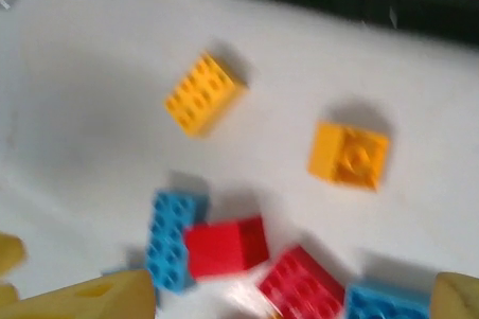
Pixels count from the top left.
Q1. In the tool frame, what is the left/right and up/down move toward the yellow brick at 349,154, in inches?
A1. right: 1.2 in, down: 1.4 in

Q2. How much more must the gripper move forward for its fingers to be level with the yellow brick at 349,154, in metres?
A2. 0.130 m

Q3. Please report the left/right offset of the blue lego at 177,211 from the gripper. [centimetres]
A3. left: 7.4 cm

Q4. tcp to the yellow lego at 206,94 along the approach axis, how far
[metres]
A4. 0.182 m

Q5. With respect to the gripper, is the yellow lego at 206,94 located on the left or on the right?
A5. left

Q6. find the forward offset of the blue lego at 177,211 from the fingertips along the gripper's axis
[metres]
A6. 0.152 m

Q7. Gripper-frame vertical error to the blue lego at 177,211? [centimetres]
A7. down: 8.9 cm

